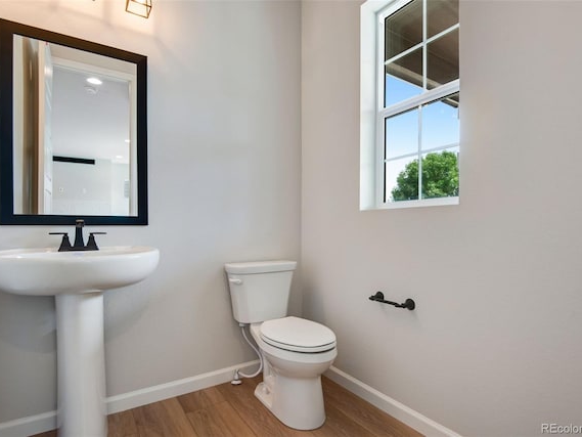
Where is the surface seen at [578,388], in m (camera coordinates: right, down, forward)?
(0.92, 0.55, 1.08)

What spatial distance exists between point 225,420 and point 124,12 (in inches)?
84.7

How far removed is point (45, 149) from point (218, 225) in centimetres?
93

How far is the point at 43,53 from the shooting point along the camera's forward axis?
1.50m

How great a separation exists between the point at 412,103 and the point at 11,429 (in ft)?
8.06

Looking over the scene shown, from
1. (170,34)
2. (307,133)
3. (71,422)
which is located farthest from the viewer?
(307,133)

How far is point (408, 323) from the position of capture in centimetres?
161

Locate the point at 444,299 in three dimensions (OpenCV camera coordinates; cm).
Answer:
(67, 36, 146)

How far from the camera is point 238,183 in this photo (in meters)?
2.05

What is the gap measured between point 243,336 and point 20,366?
1.12 metres

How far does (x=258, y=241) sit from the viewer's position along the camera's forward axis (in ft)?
6.99

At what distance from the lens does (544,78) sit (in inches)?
45.6

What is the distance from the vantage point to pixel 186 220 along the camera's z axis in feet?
6.09

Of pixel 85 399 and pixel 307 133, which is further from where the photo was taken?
pixel 307 133

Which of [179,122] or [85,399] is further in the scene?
[179,122]

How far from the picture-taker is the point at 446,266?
1.46 meters

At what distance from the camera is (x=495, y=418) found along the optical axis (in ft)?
4.20

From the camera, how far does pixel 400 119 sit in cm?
184

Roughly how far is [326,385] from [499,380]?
100 centimetres

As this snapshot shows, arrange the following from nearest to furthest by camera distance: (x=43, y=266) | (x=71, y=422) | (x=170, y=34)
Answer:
(x=43, y=266), (x=71, y=422), (x=170, y=34)

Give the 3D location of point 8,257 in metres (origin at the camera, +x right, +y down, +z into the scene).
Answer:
(-0.98, 0.14, 1.10)

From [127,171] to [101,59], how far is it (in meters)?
0.57

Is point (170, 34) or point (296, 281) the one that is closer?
point (170, 34)
